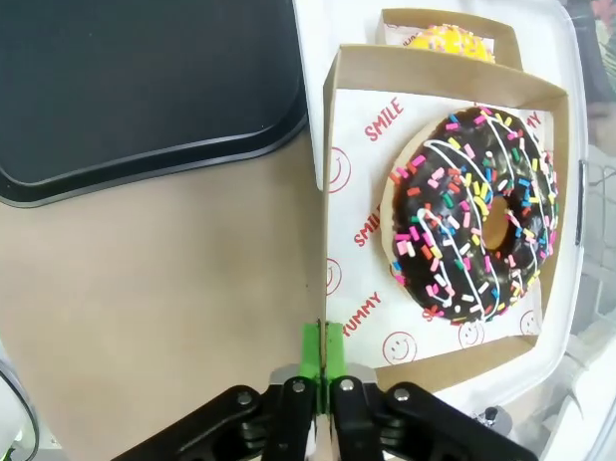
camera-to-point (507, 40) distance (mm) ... 238
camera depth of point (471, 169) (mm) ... 120
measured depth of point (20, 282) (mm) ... 210
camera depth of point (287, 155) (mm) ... 244
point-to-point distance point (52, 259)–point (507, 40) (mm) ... 396
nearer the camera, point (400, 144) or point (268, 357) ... point (400, 144)
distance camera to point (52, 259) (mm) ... 215
